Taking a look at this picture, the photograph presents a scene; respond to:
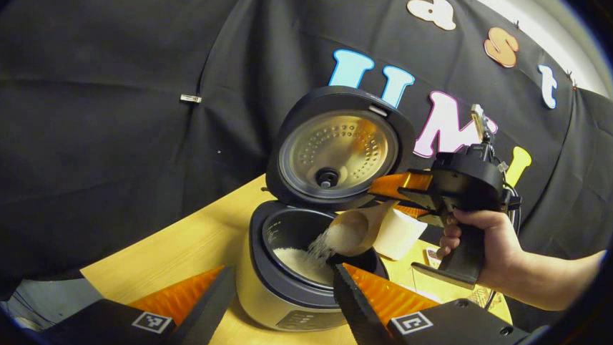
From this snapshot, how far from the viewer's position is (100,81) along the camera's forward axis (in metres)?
0.392

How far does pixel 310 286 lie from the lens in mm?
256

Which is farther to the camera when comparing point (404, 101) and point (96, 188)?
point (404, 101)

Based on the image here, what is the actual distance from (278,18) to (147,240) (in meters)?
1.005

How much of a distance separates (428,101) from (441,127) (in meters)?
0.128

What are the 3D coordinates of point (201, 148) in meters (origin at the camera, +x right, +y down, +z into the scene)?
(-0.448, -0.115, 0.901)

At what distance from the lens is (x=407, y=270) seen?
0.598 m

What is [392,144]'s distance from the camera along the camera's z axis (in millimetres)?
371

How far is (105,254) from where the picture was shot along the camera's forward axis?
23.55 inches

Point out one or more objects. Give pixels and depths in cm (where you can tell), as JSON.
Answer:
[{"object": "wooden spoon", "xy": [352, 233]}, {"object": "rice cooker", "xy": [291, 281], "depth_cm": 25.7}]

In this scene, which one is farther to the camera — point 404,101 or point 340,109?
point 404,101

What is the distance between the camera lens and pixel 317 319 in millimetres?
248

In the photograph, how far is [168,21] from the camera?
49.4 cm

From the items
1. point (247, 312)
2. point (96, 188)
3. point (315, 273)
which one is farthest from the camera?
point (96, 188)

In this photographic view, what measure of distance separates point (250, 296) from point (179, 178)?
2.677 feet

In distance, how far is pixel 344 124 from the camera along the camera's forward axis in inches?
13.64

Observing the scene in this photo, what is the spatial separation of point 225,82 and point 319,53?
16.34 inches

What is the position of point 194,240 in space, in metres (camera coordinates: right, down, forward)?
(-0.237, 0.168, 0.430)
